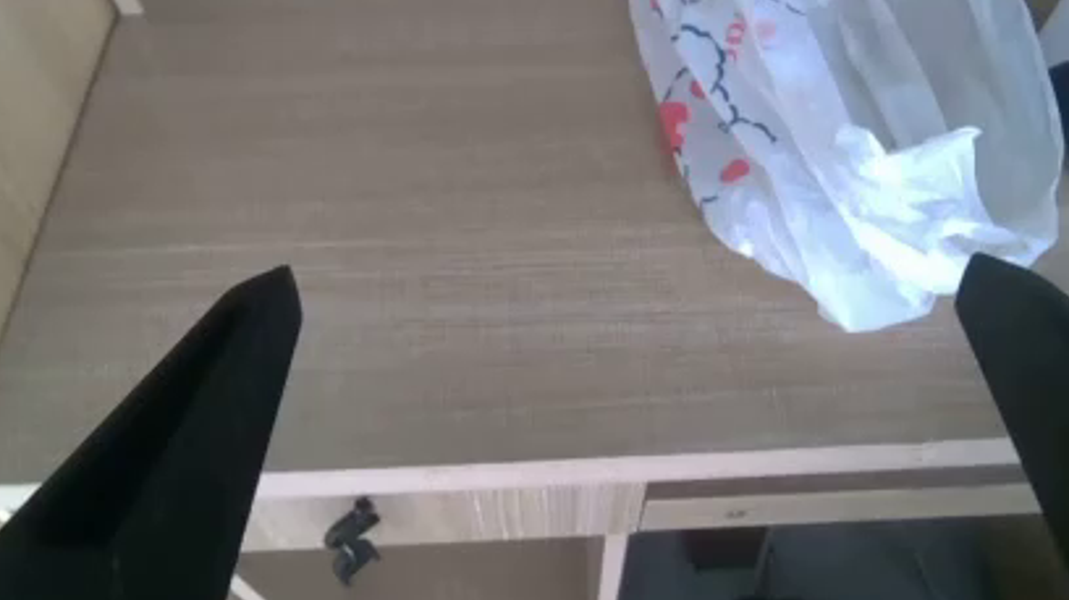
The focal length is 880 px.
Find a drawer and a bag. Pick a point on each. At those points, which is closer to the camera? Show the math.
Drawer: at (554, 509), depth ≈ 47.1 cm
Bag: at (931, 163), depth ≈ 32.9 cm
Comparison: 32.9 < 47.1
Answer: bag
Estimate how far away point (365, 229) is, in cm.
45.6
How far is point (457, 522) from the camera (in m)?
0.475
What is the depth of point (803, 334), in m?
0.418
